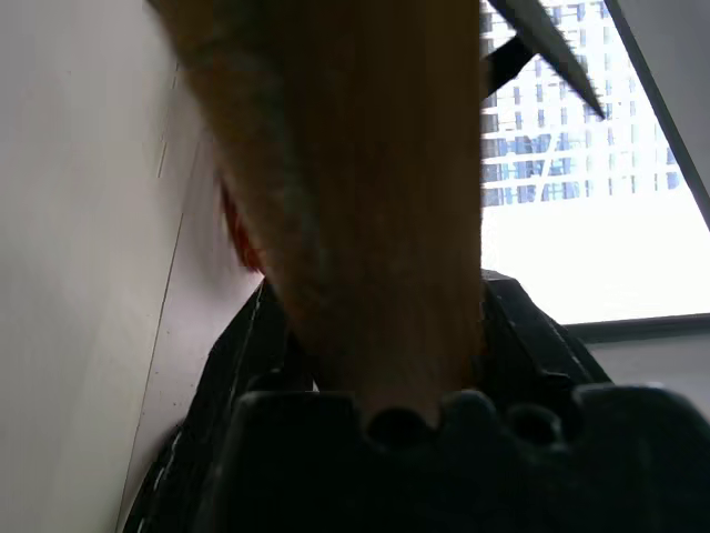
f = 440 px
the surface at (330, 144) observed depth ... 6.4 cm
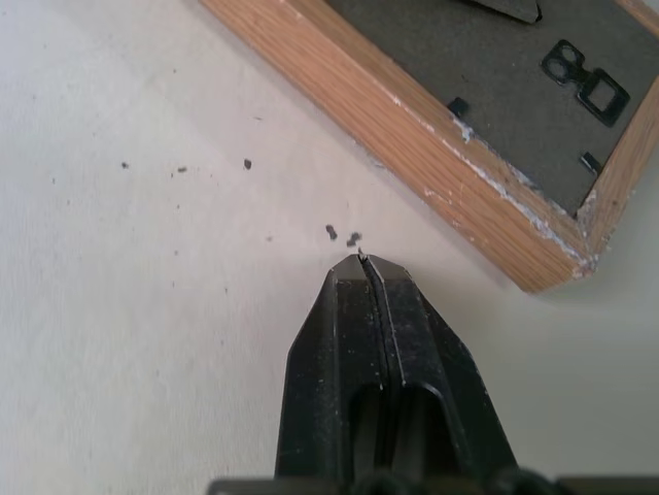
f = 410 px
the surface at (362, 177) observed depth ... 11.7 cm
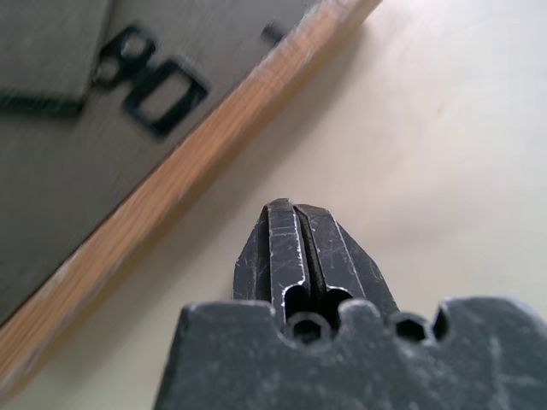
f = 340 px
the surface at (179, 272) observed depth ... 11.1 cm
